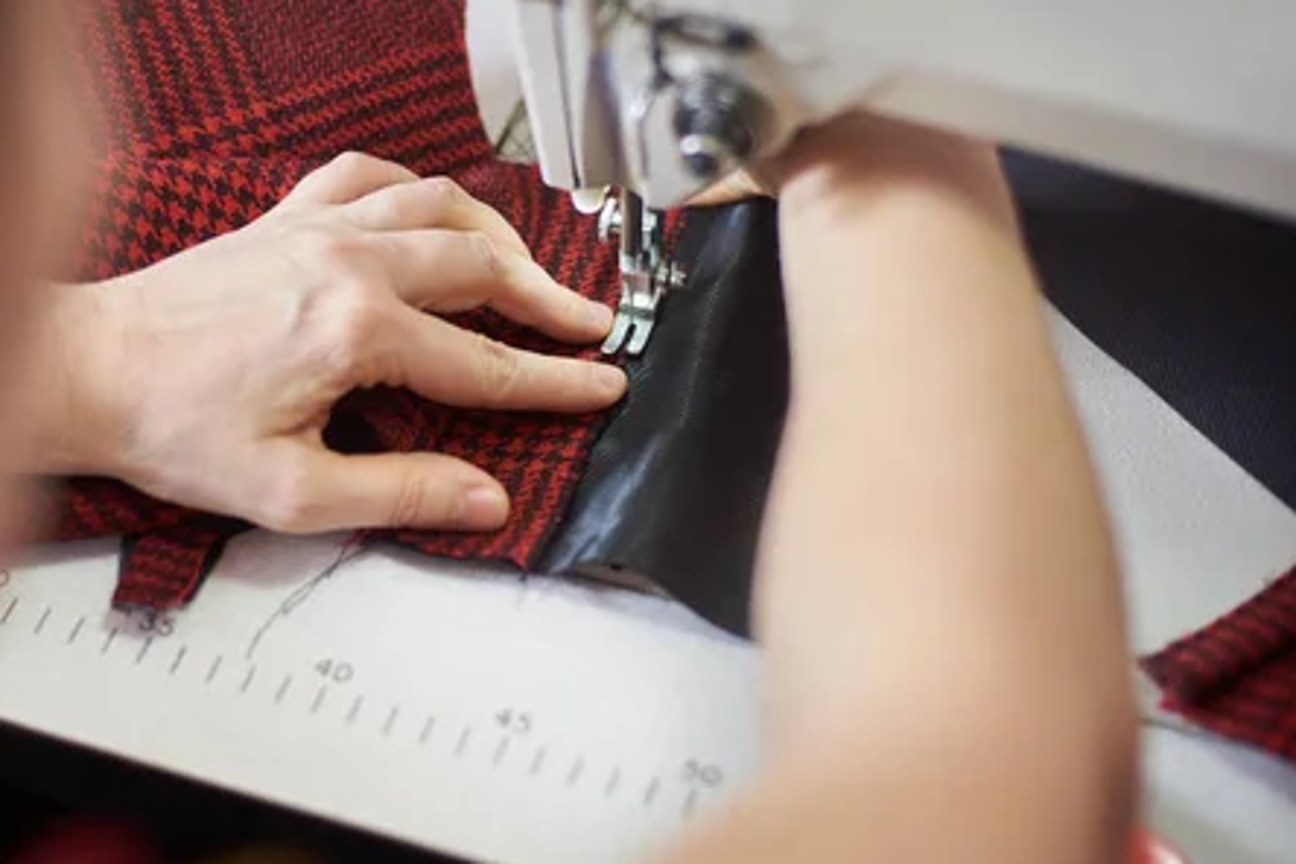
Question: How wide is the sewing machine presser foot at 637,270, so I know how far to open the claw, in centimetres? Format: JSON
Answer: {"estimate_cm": 1.6}

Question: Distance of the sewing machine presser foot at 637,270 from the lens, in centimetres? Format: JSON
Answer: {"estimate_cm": 63.1}

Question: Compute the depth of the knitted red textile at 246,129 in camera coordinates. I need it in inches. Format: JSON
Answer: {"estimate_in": 27.0}

